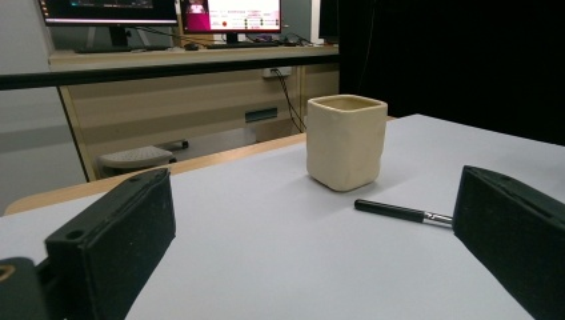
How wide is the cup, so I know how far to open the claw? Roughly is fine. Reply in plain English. In reality, the cup is 95 mm wide.
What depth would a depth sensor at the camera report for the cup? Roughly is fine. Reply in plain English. The cup appears at a camera distance of 323 mm.
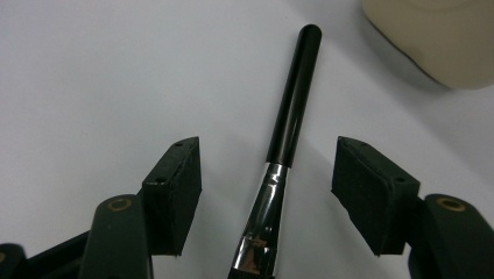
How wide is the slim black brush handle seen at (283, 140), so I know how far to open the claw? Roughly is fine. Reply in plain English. In reality, the slim black brush handle seen at (283, 140) is 11 mm wide.
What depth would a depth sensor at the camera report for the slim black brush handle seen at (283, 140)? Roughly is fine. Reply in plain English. The slim black brush handle seen at (283, 140) appears at a camera distance of 114 mm.
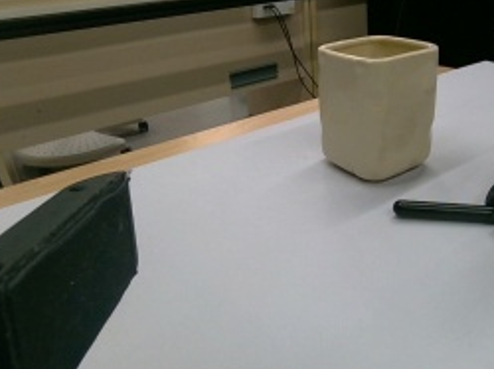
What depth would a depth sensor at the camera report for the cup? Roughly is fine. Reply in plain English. The cup appears at a camera distance of 318 mm.
